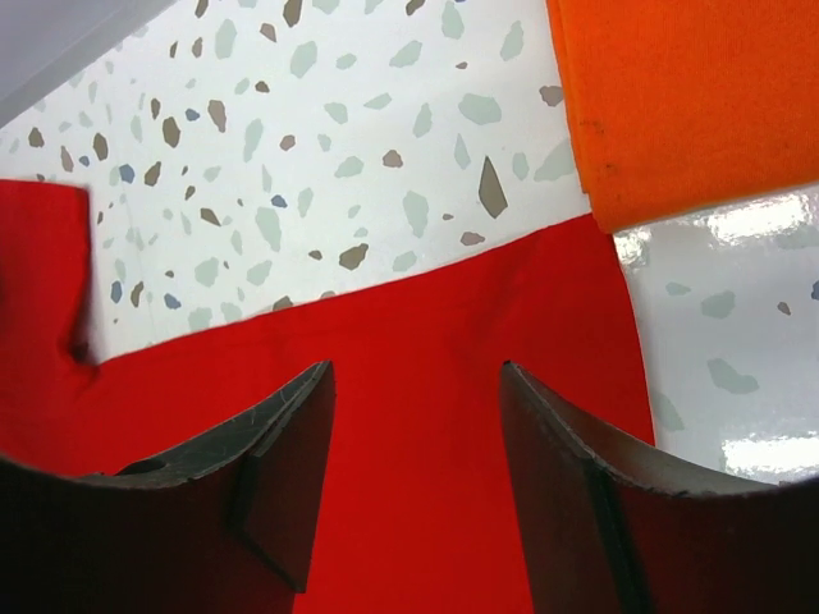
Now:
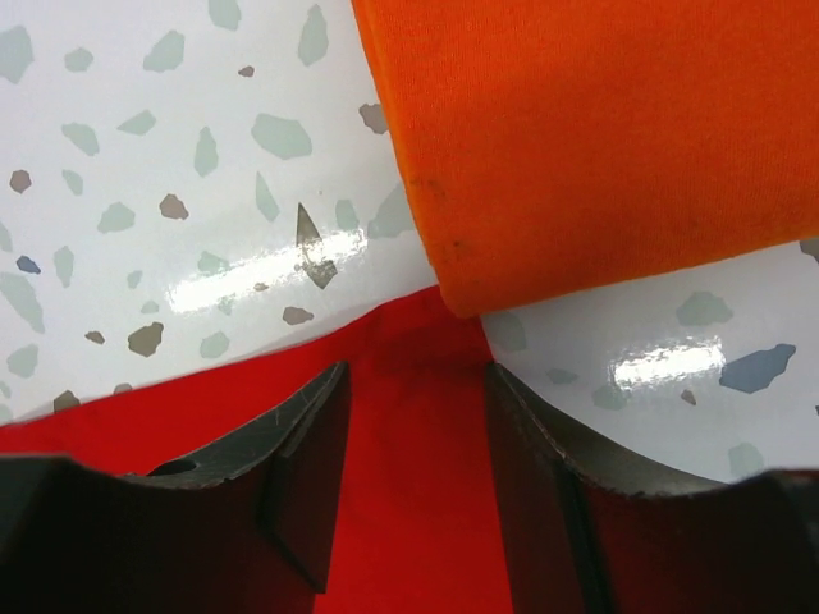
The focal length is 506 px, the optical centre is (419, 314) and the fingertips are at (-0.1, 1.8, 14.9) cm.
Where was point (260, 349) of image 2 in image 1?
[440, 264]
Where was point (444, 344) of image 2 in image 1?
[584, 260]
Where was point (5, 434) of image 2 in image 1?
[233, 328]
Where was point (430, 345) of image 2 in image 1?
[573, 261]
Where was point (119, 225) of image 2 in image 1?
[351, 172]
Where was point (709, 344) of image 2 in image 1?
[805, 257]
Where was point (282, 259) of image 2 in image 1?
[467, 196]
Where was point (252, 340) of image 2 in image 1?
[434, 257]
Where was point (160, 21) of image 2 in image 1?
[407, 34]
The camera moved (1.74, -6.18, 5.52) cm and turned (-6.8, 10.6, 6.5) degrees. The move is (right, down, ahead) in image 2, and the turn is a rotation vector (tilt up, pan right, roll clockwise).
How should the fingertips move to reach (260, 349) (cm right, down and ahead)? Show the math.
In image 1: (440, 264)
Lens distortion: small
Corrected for the turn = (440, 264) rotated by (6.8, -10.6, -6.5) degrees = (336, 205)
Disparity in y = 205 - 349 = -144 px
Pixels from centre = 205 - 314 = -109 px
Depth = (focal length × move down - pixels from centre × move ahead) / disparity = (506 × (-6.18) - (-109) × 5.52) / (-144) = (-3127.08 - (-601.68)) / (-144) = -2525.4 / (-144) = 17.5 cm
Right of the camera = (x - centre x) × depth / focal length = (260 - 419) × 17.5 / 506 = -5.5 cm
Down from the camera = (y - centre y) × depth / focal length = (349 - 314) × 17.5 / 506 = 1.2 cm
Offset = (right, down, depth) - fingertips = (-5.5, 1.2, 17.5) - (-0.1, 1.8, 14.9) = (-5.4, -0.6, 2.6) cm
Between the fingers? no
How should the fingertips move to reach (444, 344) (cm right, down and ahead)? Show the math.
In image 1: (584, 260)
Lens distortion: small
Corrected for the turn = (584, 260) rotated by (6.8, -10.6, -6.5) degrees = (477, 189)
Disparity in y = 189 - 344 = -155 px
Pixels from centre = 189 - 314 = -125 px
Depth = (focal length × move down - pixels from centre × move ahead) / disparity = (506 × (-6.18) - (-125) × 5.52) / (-155) = (-3127.08 - (-690)) / (-155) = -2437.08 / (-155) = 15.7 cm
Right of the camera = (x - centre x) × depth / focal length = (444 - 419) × 15.7 / 506 = 0.8 cm
Down from the camera = (y - centre y) × depth / focal length = (344 - 314) × 15.7 / 506 = 0.9 cm
Offset = (right, down, depth) - fingertips = (0.8, 0.9, 15.7) - (-0.1, 1.8, 14.9) = (0.9, -0.9, 0.8) cm
Between the fingers? maybe
